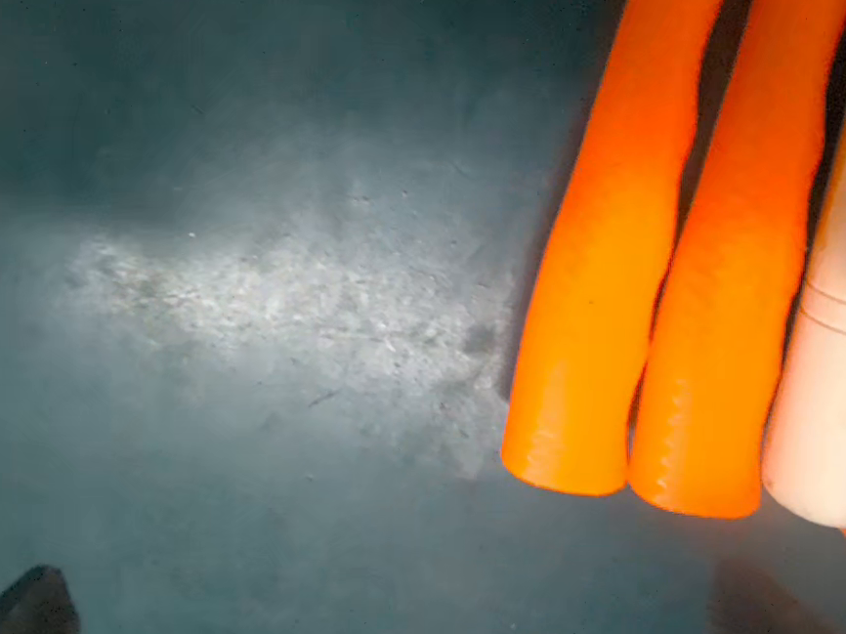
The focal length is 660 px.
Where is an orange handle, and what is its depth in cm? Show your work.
Pixel: (612, 235)
Edges: (586, 128), (686, 149)
Size in the image = sqrt((686 - 586)^2 + (149 - 128)^2) = 102 px
Physical size ≈ 2.2 cm
Depth = focal length * physical size / size in the image = 660 * 2.2 / 102 = 14.2 cm
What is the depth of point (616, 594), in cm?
19.3
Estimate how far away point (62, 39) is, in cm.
16.0
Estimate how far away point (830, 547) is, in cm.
18.0
